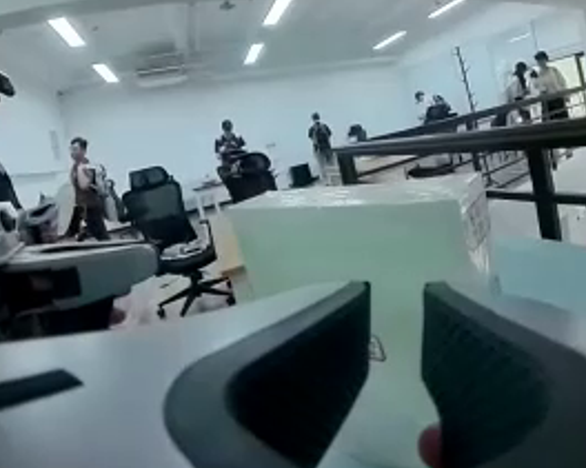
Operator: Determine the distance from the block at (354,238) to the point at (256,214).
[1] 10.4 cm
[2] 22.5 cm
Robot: 1
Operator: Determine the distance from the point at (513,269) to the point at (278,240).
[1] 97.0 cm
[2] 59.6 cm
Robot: 2
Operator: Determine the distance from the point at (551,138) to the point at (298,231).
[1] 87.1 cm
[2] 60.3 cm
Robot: 1
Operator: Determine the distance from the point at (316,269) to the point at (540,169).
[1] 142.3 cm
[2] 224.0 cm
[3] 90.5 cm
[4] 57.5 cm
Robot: 3
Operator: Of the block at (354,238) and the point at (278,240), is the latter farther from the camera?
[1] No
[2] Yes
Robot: 2
